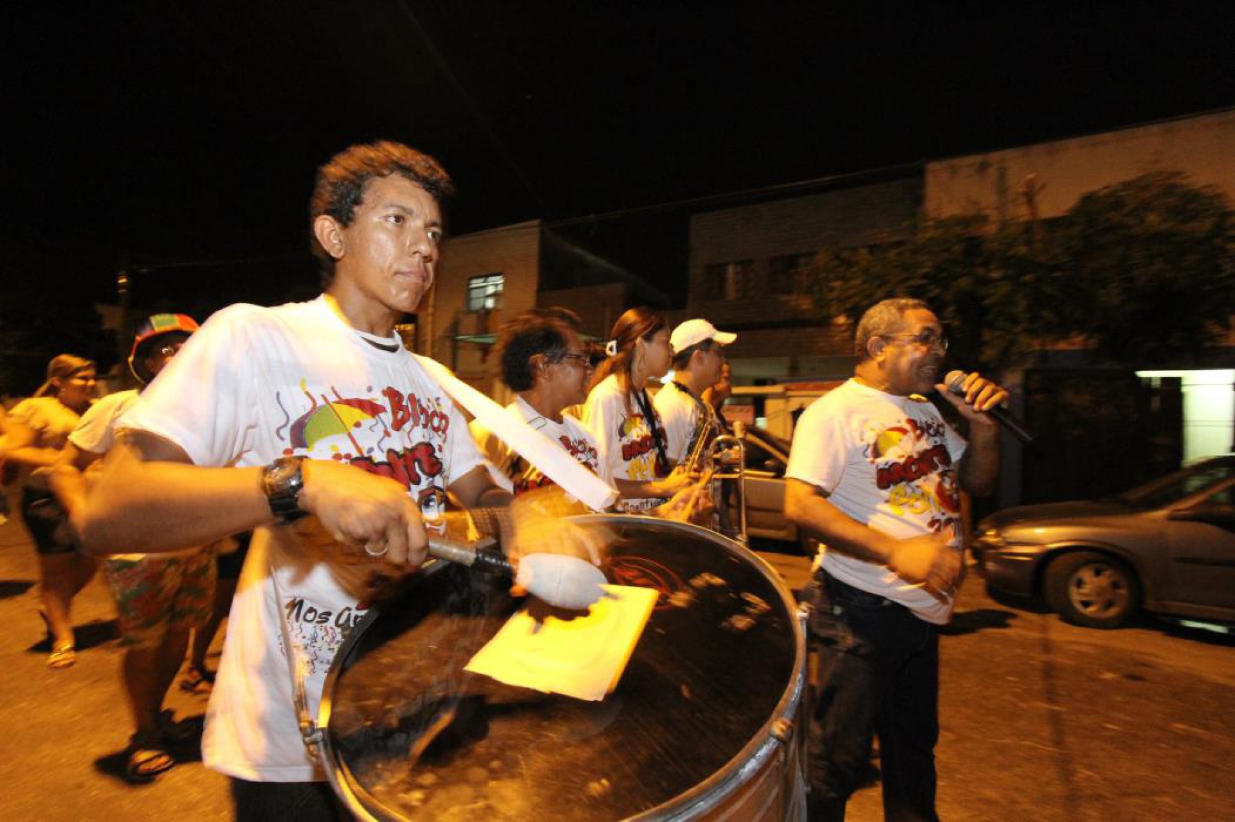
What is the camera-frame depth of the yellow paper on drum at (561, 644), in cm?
128.1
